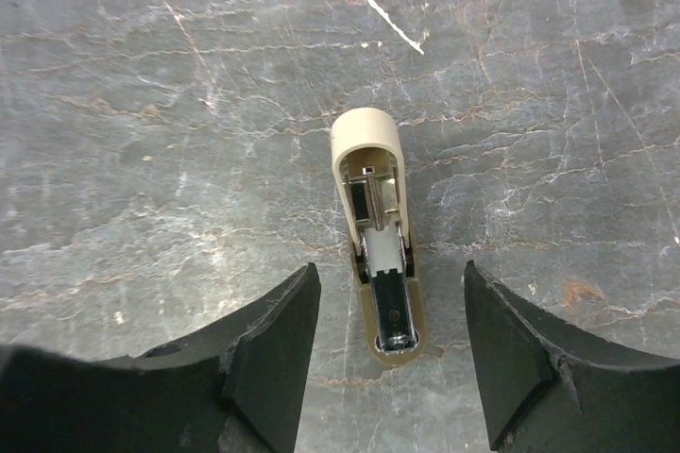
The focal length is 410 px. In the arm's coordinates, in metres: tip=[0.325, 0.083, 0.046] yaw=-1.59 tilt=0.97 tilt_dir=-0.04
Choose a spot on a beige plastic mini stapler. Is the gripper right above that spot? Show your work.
Beige plastic mini stapler: pixel (365, 141)
Where the gripper would land: (390, 272)
Gap right in the picture ≈ -0.008 m
Gap up in the picture ≈ 0.041 m
Picture right, in the arm's axes = (cos(yaw), sin(yaw)) = (cos(-1.59), sin(-1.59)) = (-0.019, -1.000)
Picture up, in the arm's axes = (-sin(yaw), cos(yaw)) = (1.000, -0.019)
Move = gap right · picture right + gap up · picture up = -0.008 · (-0.019, -1.000) + 0.041 · (1.000, -0.019) = (0.041, 0.007) m
Goal = tip + move = (0.325, 0.083) + (0.041, 0.007) = (0.366, 0.090) m
Distance to move = √(0.041² + 0.007²) = 0.042 m
Lined up (within 0.02 m)? 0.042 ≥ 0.02, so no
